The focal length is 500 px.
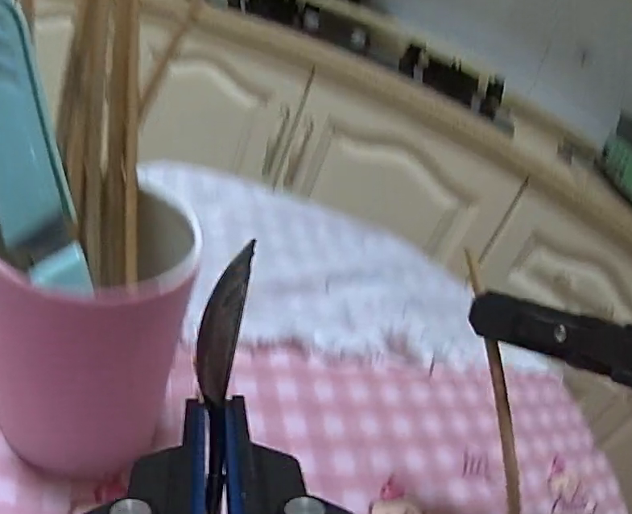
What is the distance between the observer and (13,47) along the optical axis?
139 millimetres

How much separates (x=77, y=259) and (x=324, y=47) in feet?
2.441

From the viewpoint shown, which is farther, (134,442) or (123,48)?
(134,442)

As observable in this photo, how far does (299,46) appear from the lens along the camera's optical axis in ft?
2.649

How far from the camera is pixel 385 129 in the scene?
0.824 m

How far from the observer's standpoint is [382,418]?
0.286 meters

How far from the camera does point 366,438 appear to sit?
10.56 inches

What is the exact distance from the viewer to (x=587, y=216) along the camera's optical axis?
2.462 feet

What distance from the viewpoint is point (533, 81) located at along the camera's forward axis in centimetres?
119.3

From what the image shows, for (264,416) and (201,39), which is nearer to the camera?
(264,416)

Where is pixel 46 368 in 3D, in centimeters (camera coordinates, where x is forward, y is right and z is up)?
(14.1, -8.7, -3.6)

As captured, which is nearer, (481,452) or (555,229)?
(481,452)

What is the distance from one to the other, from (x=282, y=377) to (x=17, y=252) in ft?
0.561

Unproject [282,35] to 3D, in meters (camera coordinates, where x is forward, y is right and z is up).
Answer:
(0.809, -0.043, 0.388)

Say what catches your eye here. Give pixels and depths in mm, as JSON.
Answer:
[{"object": "light blue utensil", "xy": [20, 138], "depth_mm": 147}, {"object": "pink cup", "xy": [88, 371], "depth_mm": 146}, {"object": "dark spork", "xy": [223, 327], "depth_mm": 122}]

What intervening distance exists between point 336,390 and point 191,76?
31.15 inches

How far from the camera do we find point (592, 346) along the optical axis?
143 mm

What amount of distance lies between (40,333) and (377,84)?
75.2 cm
